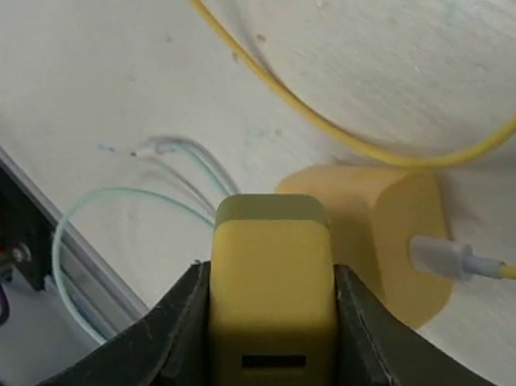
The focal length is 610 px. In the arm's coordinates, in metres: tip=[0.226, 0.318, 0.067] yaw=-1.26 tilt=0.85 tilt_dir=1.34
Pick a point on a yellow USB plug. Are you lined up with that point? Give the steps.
Yellow USB plug: at (273, 296)
Going straight down, the gripper lands at: (331, 245)
Gap right in the picture ≈ 0.019 m, after correcting for the viewing angle (in raw pixels, the point is left of the landing spot)
Gap up in the picture ≈ 0.015 m, after correcting for the viewing angle (in raw pixels, the point is below the landing spot)
Picture right, in the arm's axes = (cos(yaw), sin(yaw)) = (cos(-1.26), sin(-1.26)) = (0.306, -0.952)
Picture up, in the arm's axes = (-sin(yaw), cos(yaw)) = (0.952, 0.306)
Move = gap right × picture right + gap up × picture up = 0.019 × (0.306, -0.952) + 0.015 × (0.952, 0.306) = (0.020, -0.013) m
Target = tip + move = (0.226, 0.318) + (0.020, -0.013) = (0.246, 0.305) m
Length of the move = √(0.020² + (-0.013)²) = 0.024 m
Lined up (within 0.02 m)? 0.024 ≥ 0.02, so no
